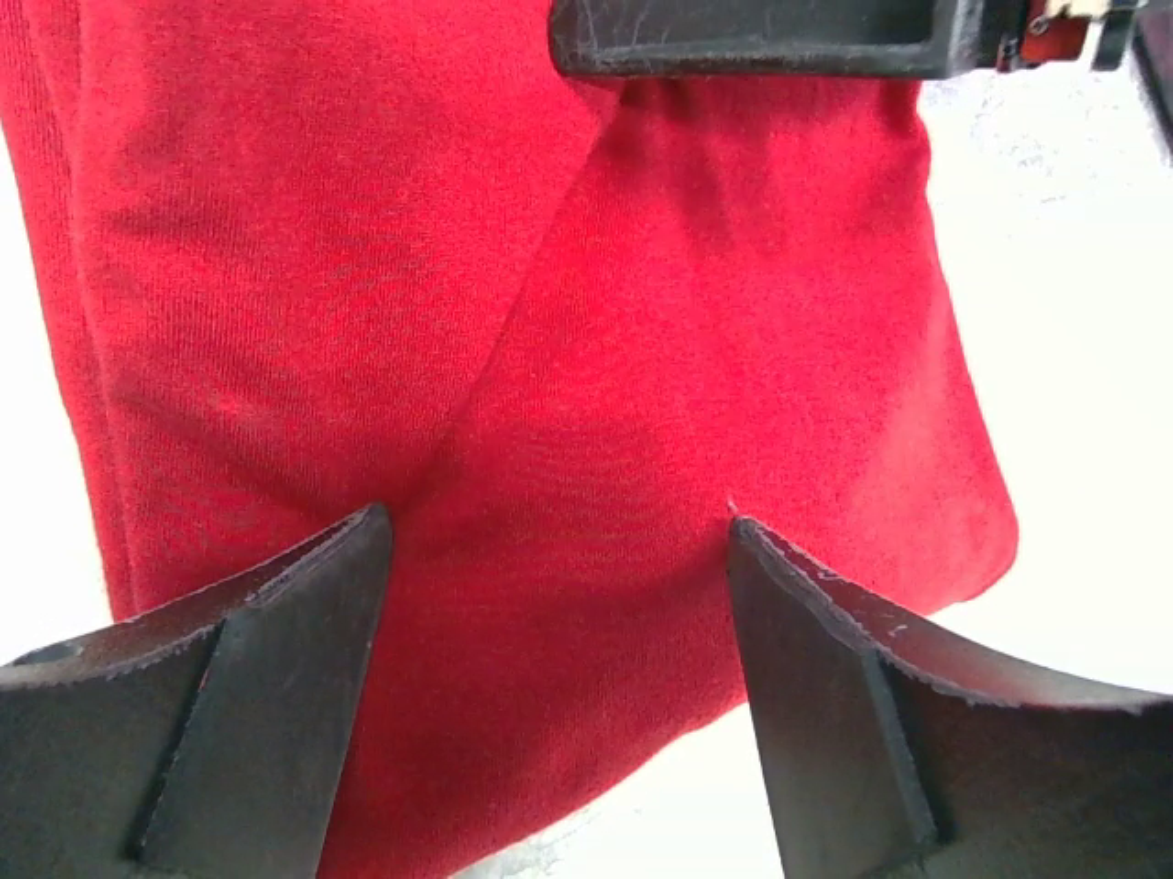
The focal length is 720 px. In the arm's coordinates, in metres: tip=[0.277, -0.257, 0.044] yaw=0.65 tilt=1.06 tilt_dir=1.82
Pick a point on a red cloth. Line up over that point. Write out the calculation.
Red cloth: at (360, 260)
Going straight down, the gripper lands at: (552, 529)
Gap right in the image ≈ -0.040 m
Gap up in the image ≈ 0.051 m
Image right, in the arm's axes = (cos(yaw), sin(yaw)) = (cos(0.65), sin(0.65)) = (0.796, 0.605)
Image up, in the arm's axes = (-sin(yaw), cos(yaw)) = (-0.605, 0.796)
Move = gap right · image right + gap up · image up = -0.040 · (0.796, 0.605) + 0.051 · (-0.605, 0.796) = (-0.063, 0.016) m
Target = tip + move = (0.277, -0.257) + (-0.063, 0.016) = (0.214, -0.241) m
Distance to move = √((-0.063)² + 0.016²) = 0.065 m
Lined up before the move (within 0.02 m)? 0.065 ≥ 0.02, so no
